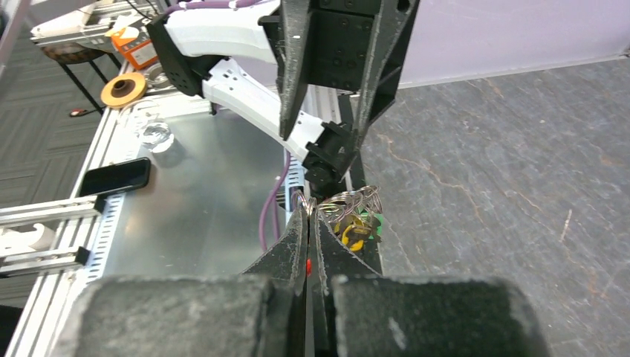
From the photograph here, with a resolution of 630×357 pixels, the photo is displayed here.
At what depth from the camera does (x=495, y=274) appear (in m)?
0.50

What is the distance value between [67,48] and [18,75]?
1827 mm

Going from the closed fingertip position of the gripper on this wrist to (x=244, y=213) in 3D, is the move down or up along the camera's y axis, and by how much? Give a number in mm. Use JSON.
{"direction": "down", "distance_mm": 47}

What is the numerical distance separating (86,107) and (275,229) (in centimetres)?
219.9

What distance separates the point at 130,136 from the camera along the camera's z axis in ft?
2.48

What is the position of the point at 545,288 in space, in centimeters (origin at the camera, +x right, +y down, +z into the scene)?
(35.1, 16.6, 47.9)

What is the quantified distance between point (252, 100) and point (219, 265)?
0.946 feet

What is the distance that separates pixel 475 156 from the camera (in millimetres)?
620

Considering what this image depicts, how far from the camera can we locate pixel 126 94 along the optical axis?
833 mm

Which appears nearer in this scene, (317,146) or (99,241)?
(317,146)

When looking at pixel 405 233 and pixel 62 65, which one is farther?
pixel 62 65

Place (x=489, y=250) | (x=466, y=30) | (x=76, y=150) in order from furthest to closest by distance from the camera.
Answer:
1. (x=76, y=150)
2. (x=466, y=30)
3. (x=489, y=250)

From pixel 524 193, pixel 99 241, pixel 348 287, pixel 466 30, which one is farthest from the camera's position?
pixel 466 30

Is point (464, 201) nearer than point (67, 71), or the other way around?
point (464, 201)

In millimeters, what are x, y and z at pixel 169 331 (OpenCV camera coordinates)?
(-14, 15, 31)

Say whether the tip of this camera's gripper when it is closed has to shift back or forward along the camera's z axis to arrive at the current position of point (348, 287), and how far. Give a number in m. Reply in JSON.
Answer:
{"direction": "back", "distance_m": 0.115}

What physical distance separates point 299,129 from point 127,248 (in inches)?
15.75

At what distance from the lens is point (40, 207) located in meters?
0.65

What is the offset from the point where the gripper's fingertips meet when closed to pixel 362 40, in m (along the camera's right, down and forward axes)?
(0.034, -0.108, 0.059)

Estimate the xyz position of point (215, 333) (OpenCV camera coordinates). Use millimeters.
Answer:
(-9, 15, 31)

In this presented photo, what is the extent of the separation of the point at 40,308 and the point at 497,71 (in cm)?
105.5

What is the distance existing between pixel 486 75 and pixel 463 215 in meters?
0.38

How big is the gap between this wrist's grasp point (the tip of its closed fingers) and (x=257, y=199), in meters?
0.48

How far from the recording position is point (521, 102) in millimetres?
682

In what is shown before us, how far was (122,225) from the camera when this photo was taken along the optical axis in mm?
623

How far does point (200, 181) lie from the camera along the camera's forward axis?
2.171ft

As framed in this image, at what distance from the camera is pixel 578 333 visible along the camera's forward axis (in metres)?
0.44
